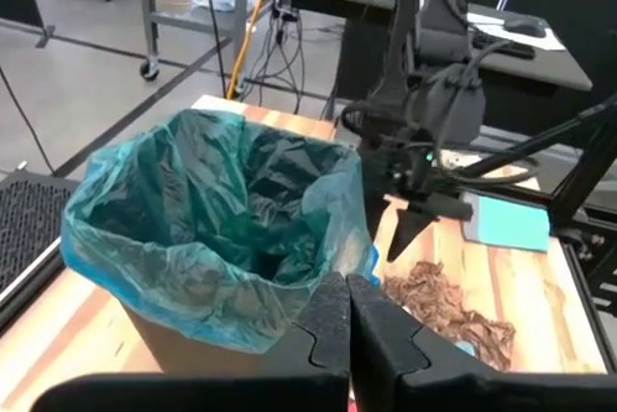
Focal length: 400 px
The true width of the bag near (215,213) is 9.6 inches.
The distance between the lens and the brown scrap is 22.8 inches.
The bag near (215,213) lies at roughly 15.8 inches from the camera.
